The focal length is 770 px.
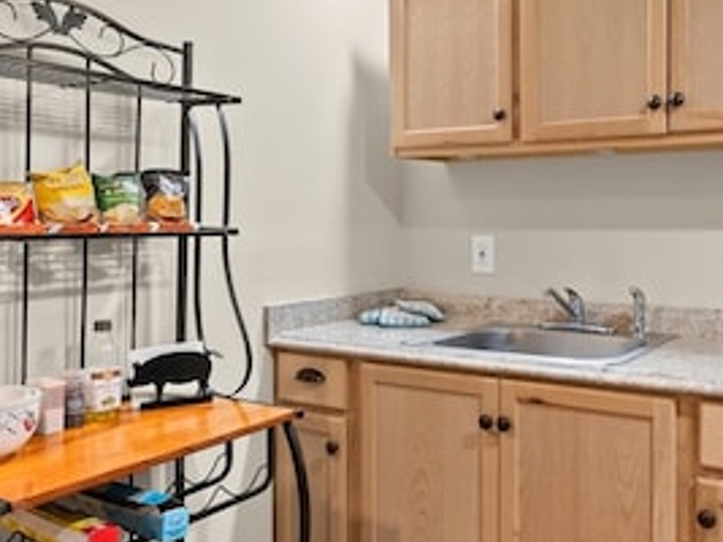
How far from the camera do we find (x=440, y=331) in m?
2.51

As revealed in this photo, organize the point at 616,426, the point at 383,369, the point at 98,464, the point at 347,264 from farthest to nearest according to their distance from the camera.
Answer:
the point at 347,264
the point at 383,369
the point at 616,426
the point at 98,464

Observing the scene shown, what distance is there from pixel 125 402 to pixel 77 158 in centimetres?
58

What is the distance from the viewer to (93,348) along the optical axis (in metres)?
2.02

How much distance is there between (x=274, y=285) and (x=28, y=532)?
102 centimetres

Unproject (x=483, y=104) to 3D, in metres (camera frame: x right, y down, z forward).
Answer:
(0.38, -0.51, 2.29)

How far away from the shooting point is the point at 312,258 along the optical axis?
8.46ft

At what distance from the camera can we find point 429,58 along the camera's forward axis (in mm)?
2389

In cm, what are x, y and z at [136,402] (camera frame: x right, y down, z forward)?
(-50, 29, 192)

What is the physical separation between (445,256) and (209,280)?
94 cm

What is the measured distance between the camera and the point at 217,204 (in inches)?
89.3

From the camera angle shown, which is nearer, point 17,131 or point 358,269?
point 17,131

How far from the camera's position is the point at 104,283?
6.64ft

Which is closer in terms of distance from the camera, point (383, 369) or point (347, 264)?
point (383, 369)

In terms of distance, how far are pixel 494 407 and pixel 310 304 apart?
2.58 feet

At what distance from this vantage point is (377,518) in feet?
7.40

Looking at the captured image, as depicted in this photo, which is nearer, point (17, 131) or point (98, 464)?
point (98, 464)

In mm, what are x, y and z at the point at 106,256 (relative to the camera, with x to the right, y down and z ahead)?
(-605, -49, 2021)

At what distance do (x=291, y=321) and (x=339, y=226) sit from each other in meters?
0.39

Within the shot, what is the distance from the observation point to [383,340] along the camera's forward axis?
2.31m

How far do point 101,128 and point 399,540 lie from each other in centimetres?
134

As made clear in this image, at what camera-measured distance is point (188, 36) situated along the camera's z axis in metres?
2.14

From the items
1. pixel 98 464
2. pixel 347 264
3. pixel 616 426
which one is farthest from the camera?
pixel 347 264
